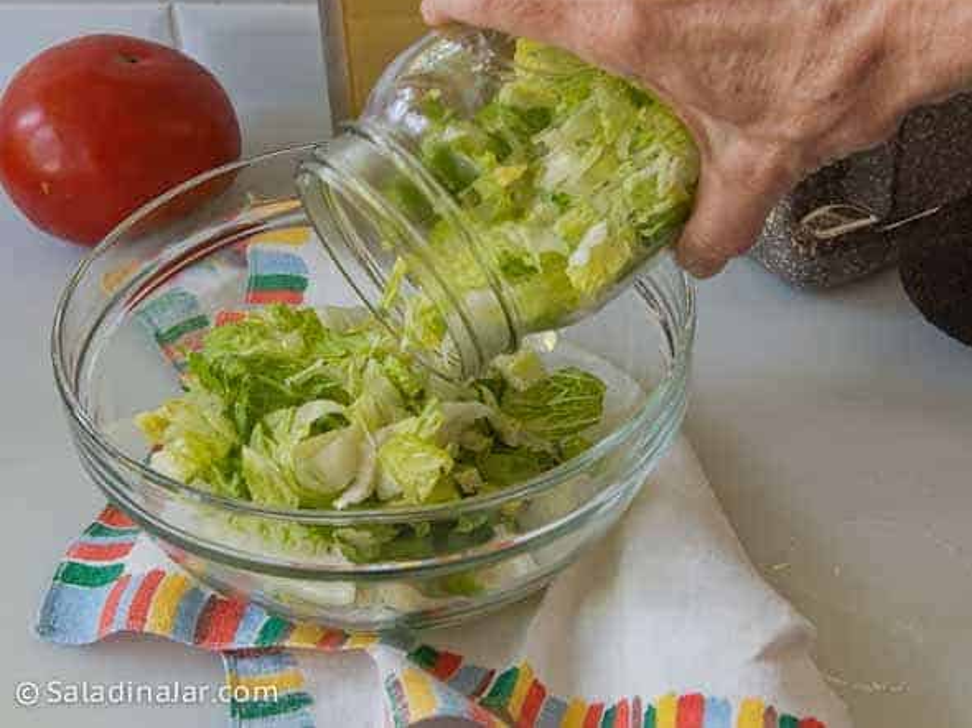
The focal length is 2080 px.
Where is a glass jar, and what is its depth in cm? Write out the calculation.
Position in the image: (498, 195)
Edges: (320, 234), (692, 149)
Size in the image = sqrt((692 - 320)**2 + (234 - 149)**2) = 382 px
Real size ~ 11.4 cm
Depth = focal length * real size / size in the image = 2080 * 11.4 / 382 = 62.1 cm
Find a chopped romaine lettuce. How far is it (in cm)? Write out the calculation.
Position in the image: (359, 429)
Edges: (135, 419), (587, 442)
Size in the image = sqrt((587 - 135)**2 + (442 - 419)**2) = 453 px
Real size ~ 15.2 cm
Depth = focal length * real size / size in the image = 2080 * 15.2 / 453 = 69.8 cm
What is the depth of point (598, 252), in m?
0.618
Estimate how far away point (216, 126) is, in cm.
85.4
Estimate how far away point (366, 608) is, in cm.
67.1
